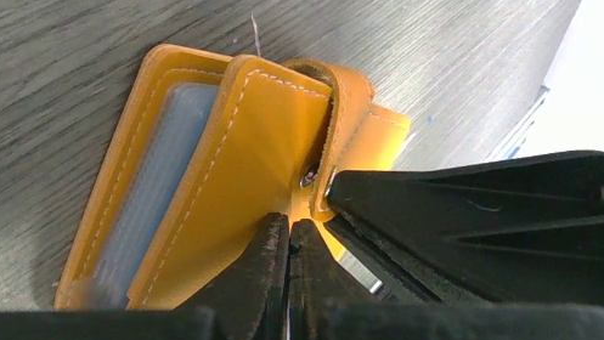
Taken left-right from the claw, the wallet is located 8 millimetres to the left.
